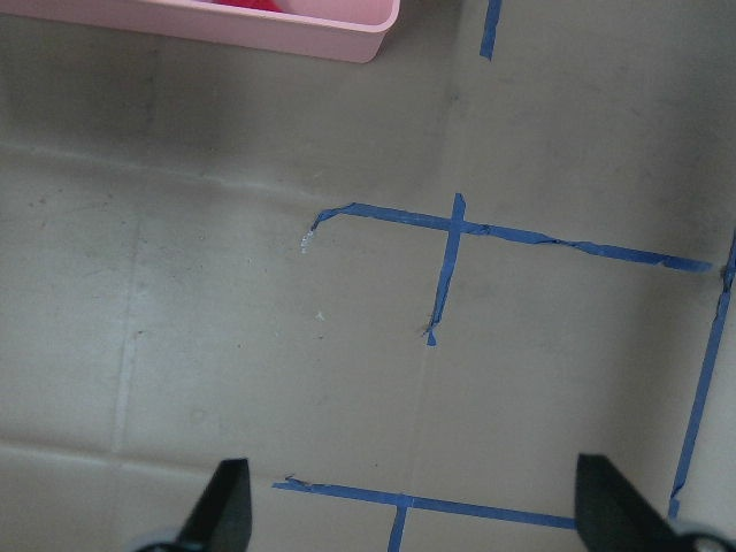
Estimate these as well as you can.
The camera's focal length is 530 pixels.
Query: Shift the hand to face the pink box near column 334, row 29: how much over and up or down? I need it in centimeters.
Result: left: 3.5 centimeters / up: 19.0 centimeters
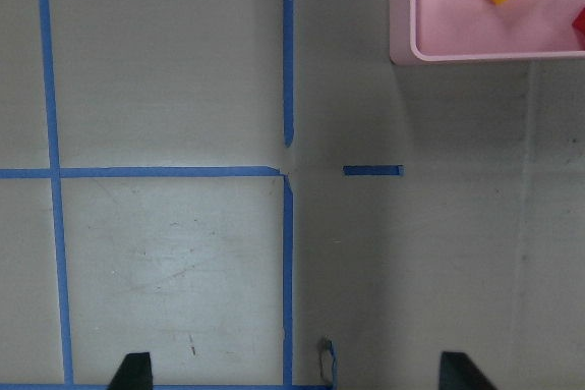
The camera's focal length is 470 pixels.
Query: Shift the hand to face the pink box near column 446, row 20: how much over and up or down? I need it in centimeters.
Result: right: 16.4 centimeters / up: 18.7 centimeters
